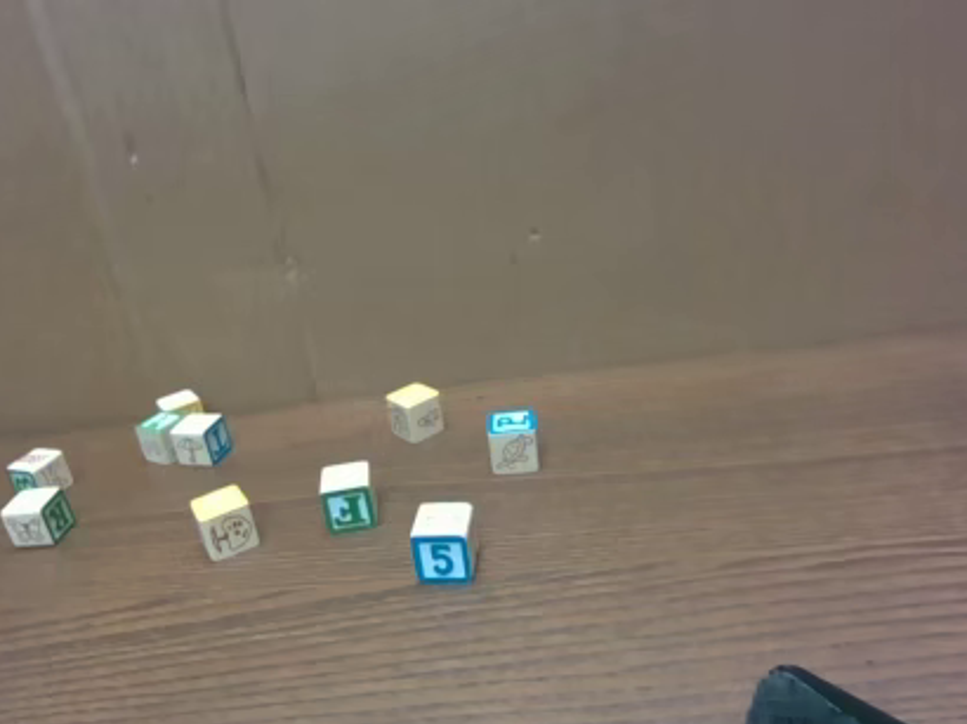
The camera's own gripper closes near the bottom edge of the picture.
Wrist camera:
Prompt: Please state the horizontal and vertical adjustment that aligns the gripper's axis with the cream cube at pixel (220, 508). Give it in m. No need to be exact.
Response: left: 0.10 metres, then down: 0.16 metres

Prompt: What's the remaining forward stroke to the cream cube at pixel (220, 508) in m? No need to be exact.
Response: ~0.32 metres

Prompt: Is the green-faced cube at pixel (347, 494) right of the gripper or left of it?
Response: left

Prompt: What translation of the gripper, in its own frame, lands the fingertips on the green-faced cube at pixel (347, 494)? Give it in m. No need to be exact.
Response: left: 0.02 metres, then down: 0.16 metres, then forward: 0.32 metres

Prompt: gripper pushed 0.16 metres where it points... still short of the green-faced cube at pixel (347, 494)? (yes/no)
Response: yes

